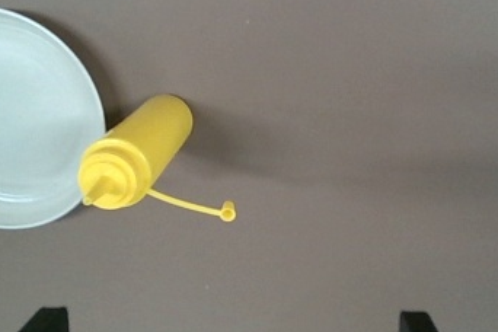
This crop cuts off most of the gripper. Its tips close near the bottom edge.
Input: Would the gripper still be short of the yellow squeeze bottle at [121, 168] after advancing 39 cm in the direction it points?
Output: no
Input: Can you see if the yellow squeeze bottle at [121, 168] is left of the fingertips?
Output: yes
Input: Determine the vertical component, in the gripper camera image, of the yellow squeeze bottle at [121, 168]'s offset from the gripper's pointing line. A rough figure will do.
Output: up: 1 cm
